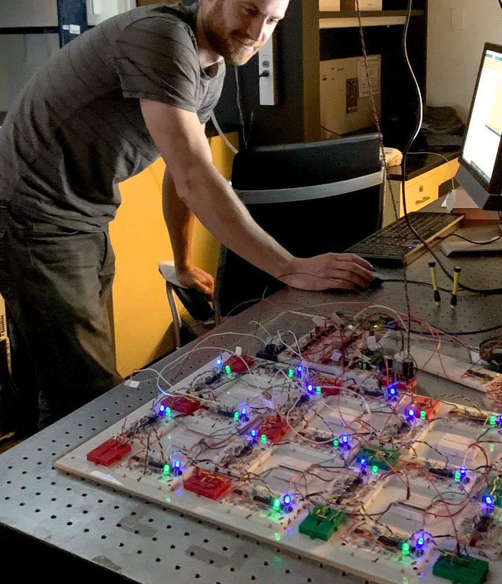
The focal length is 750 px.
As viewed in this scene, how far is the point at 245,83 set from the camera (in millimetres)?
3103

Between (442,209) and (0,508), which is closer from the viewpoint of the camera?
(0,508)

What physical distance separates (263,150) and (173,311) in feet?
1.68

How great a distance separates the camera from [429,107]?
405cm

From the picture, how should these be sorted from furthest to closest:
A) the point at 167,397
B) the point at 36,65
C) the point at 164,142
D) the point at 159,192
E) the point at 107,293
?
1. the point at 36,65
2. the point at 159,192
3. the point at 107,293
4. the point at 164,142
5. the point at 167,397

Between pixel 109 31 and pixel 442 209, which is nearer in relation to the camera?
pixel 109 31

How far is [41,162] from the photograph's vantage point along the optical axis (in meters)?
1.70

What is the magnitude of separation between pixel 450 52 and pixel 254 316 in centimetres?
301

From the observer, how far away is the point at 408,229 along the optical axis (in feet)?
6.70

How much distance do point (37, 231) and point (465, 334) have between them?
38.4 inches

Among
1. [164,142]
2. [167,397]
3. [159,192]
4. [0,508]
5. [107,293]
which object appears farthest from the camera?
[159,192]

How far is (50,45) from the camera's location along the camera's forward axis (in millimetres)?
4721

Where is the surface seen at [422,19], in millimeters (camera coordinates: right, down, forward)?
(905, -1439, 3989)

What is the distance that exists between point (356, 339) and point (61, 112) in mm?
865

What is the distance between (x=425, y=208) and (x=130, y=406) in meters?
1.58

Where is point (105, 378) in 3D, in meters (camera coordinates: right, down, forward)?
(-0.36, 0.22, 1.86)

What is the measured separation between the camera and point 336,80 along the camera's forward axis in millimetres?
3432

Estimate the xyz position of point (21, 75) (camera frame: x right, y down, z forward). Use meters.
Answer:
(-1.48, -1.41, 4.86)

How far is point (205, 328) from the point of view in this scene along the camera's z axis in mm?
2331

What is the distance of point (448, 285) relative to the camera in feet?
5.46

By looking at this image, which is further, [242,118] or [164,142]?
[242,118]

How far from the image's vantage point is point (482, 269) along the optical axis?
1787mm

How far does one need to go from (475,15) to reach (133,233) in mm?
2239
